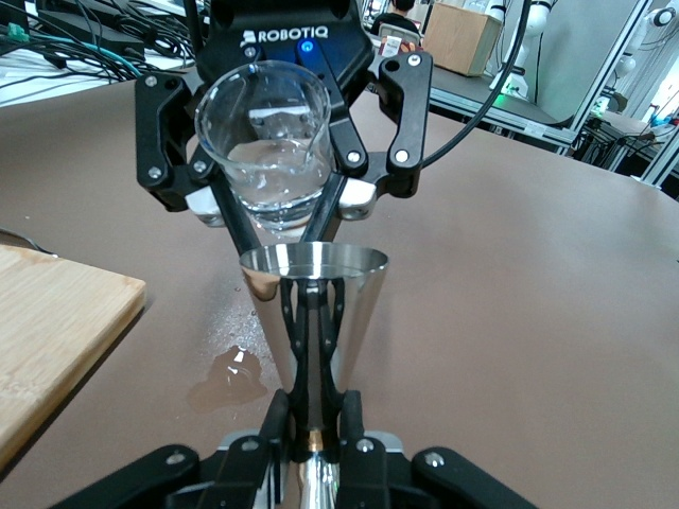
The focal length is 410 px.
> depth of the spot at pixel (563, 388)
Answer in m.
Approx. 0.314 metres
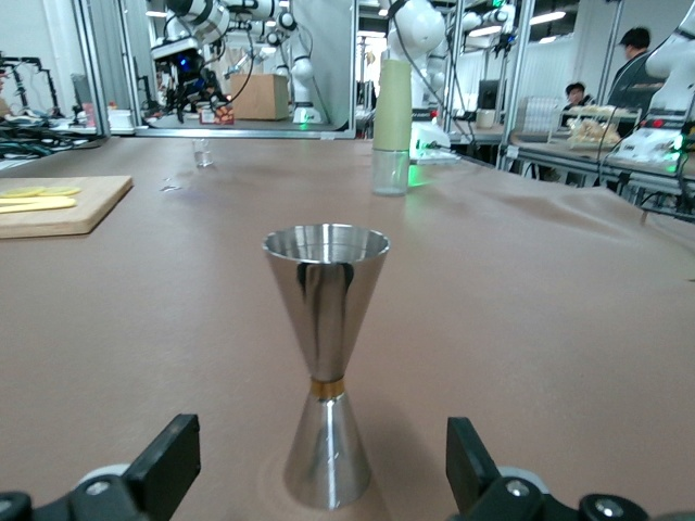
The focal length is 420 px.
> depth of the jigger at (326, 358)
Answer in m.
Approx. 0.170 metres
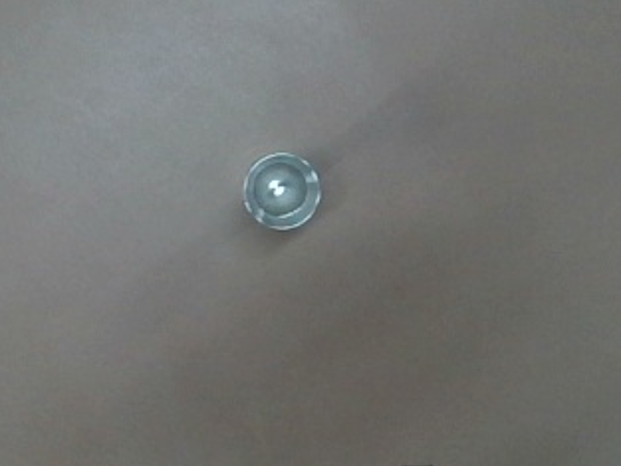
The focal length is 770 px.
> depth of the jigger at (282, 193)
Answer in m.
Approx. 0.595 metres
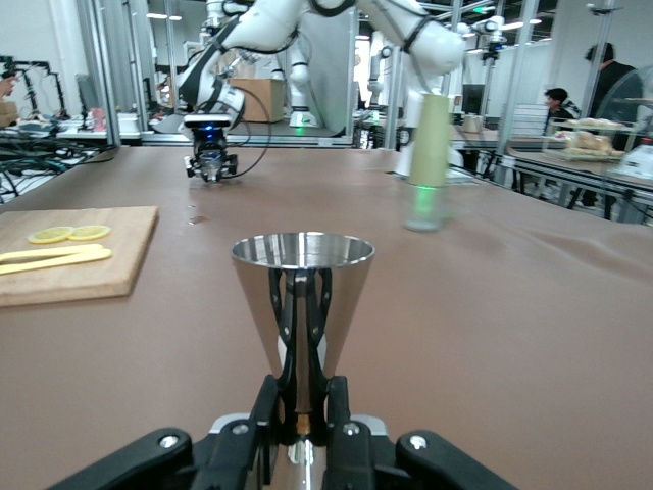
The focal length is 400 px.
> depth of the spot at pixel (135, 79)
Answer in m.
Approx. 2.060 metres
